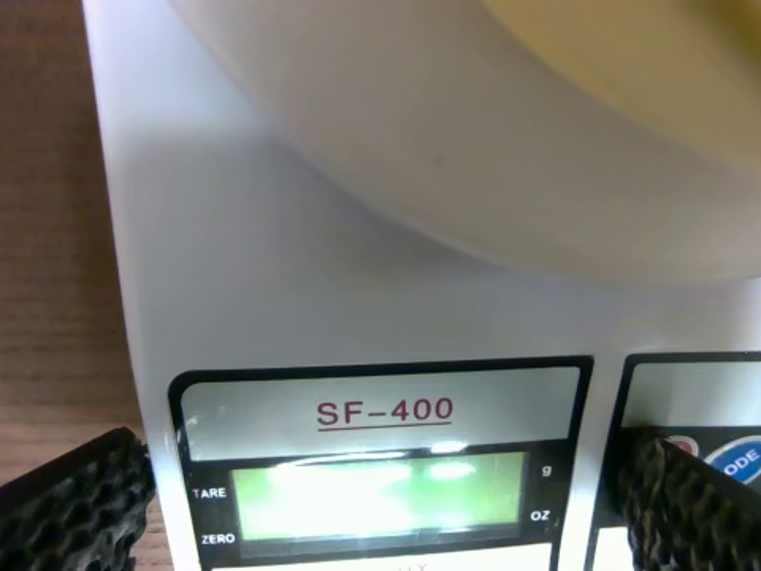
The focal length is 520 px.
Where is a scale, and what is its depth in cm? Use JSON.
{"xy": [389, 383], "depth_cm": 8.2}
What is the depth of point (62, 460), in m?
0.078
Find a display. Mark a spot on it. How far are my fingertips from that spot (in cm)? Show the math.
Where the fingertips would meet: pixel (390, 468), depth: about 9.5 cm
Display: pixel (382, 494), depth: about 9.0 cm
Forward = object depth - fingertip depth = 9.0 - 9.5 = -0.5 cm
Right of the fingertips: about -0.1 cm
Down from the fingertips: about 0.3 cm
Total distance = sqrt(forward^2 + right^2 + down^2) = sqrt((-0.5)^2 + (-0.1)^2 + 0.3^2) = 0.6 cm
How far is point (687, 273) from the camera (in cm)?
7.0
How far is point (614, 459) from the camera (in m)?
0.091
